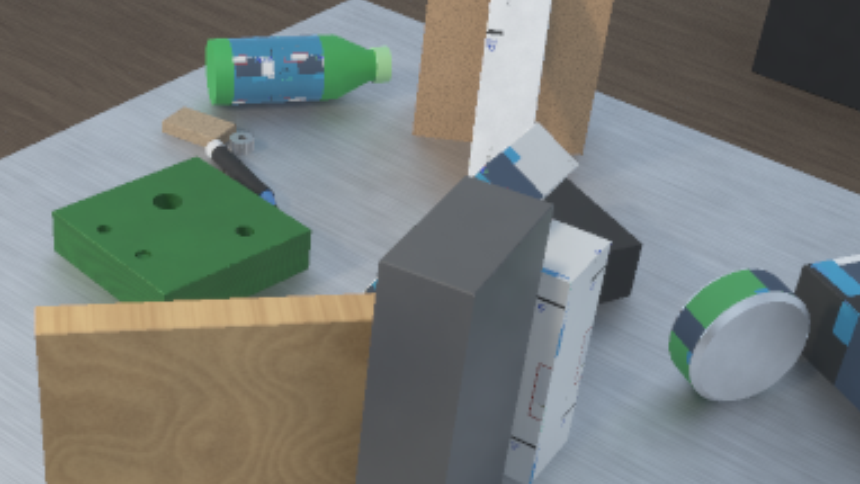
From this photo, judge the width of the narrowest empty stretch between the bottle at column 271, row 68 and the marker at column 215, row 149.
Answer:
Roughly 0.063 m.
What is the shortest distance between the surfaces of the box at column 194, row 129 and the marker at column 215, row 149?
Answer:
Roughly 0.006 m.
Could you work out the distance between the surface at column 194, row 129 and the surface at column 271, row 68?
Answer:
Roughly 0.086 m.
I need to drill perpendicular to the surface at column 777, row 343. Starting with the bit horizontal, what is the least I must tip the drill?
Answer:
Roughly 0 degrees.
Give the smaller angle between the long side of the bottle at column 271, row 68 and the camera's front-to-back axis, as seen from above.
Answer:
Roughly 70 degrees.
